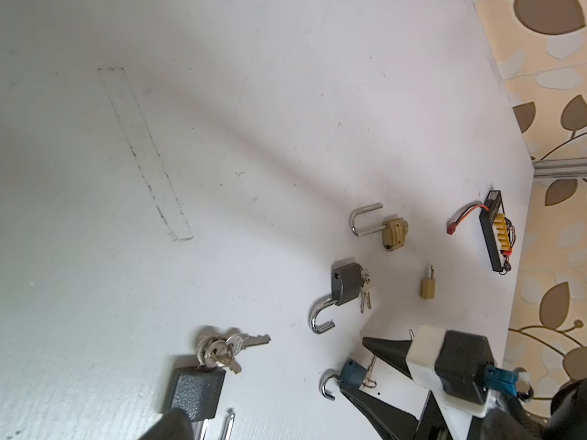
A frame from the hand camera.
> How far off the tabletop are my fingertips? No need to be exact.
14cm.
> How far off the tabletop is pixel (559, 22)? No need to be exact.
9cm.
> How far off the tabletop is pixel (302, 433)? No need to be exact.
0cm.
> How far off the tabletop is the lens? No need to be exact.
20cm.
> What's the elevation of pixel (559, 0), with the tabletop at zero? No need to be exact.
9cm.
